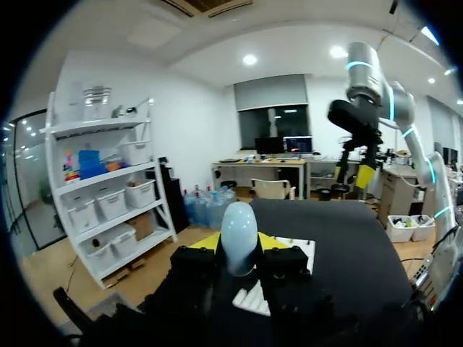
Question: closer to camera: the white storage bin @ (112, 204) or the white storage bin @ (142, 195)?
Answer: the white storage bin @ (112, 204)

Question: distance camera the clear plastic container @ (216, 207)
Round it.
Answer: 185 centimetres

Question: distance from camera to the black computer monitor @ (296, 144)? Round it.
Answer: 264 centimetres

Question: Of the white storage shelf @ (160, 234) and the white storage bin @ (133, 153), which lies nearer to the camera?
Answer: the white storage bin

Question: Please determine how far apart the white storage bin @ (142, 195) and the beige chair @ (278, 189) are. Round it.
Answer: 143 centimetres

